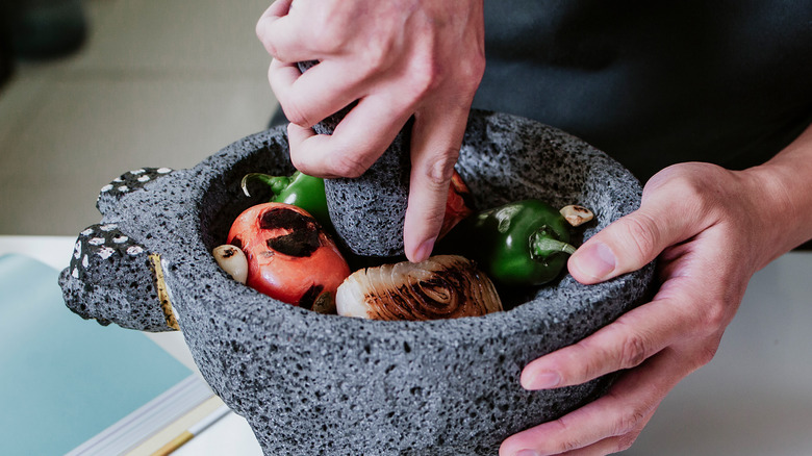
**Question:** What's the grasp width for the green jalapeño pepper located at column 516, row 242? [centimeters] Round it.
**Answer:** roughly 4 cm

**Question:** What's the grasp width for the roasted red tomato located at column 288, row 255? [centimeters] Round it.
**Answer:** roughly 6 cm

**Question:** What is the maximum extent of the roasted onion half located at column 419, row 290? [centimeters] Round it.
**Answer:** It's about 7 cm long.

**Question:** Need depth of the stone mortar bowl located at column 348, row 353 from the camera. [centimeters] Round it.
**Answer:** 44 cm or so.

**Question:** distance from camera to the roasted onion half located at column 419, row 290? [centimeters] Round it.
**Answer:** Looks like 50 cm.

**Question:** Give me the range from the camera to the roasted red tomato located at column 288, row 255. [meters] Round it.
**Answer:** About 0.50 m from the camera.

